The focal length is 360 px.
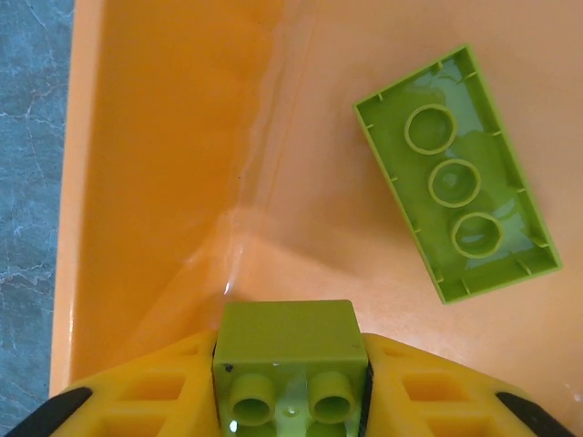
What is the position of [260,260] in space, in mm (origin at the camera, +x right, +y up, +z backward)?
(-10, -15, -130)

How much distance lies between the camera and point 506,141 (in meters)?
0.09

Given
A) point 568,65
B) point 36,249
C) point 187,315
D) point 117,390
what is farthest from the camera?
point 36,249

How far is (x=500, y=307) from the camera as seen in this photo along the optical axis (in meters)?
0.11

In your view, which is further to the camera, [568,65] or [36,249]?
[36,249]

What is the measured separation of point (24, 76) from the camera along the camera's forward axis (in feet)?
0.46

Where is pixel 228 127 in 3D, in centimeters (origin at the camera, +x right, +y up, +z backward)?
(-1.8, 2.7, -10.7)

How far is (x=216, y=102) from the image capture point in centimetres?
9.6

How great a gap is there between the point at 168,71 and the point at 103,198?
0.03 m

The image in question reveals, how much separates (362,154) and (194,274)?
66 millimetres

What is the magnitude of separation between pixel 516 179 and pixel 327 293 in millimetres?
68

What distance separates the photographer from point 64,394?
0.06 metres

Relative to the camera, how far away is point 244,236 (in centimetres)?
12.9

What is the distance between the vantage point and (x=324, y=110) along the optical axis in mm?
111

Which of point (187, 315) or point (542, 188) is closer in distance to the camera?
point (542, 188)

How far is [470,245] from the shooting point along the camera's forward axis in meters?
0.10

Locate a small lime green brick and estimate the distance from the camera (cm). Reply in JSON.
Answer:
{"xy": [287, 337], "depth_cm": 7.7}

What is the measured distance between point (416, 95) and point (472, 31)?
0.03 m
